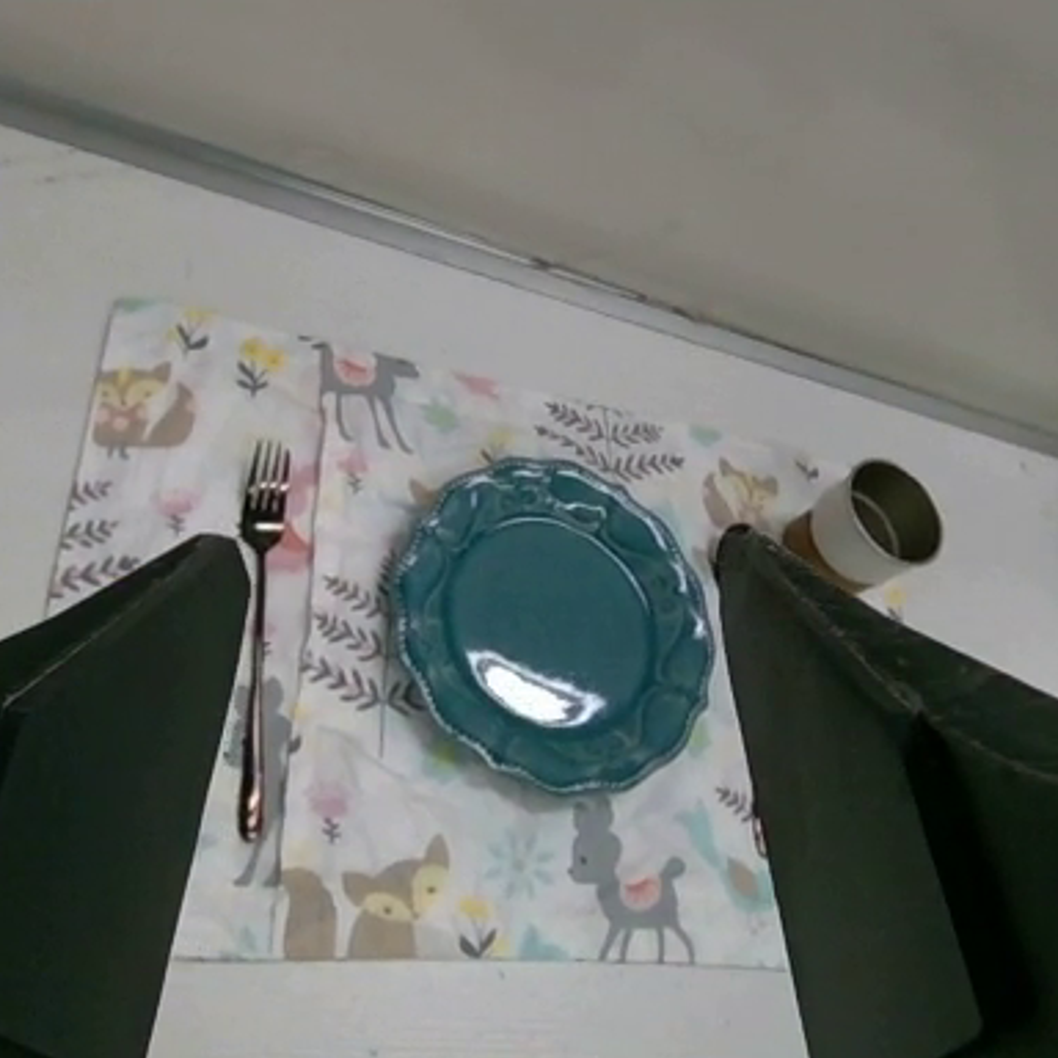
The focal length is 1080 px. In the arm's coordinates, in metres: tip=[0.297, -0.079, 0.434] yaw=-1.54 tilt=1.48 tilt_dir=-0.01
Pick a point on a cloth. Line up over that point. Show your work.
Cloth: pixel (403, 849)
Going straight down, the gripper lands at: (116, 957)
Error right in the image: about 0.129 m
Error up in the image: about 0.057 m
Image right, in the arm's axes = (cos(yaw), sin(yaw)) = (cos(-1.54), sin(-1.54)) = (0.031, -1.000)
Image up, in the arm's axes = (-sin(yaw), cos(yaw)) = (1.000, 0.031)
Move = error right * image right + error up * image up = 0.129 * (0.031, -1.000) + 0.057 * (1.000, 0.031) = (0.061, -0.127) m
Target = tip + move = (0.297, -0.079) + (0.061, -0.127) = (0.358, -0.206) m
Distance to move = sqrt(0.061^2 + (-0.127)^2) = 0.141 m
Lined up already (within 0.02 m)? 0.141 >= 0.02, so no
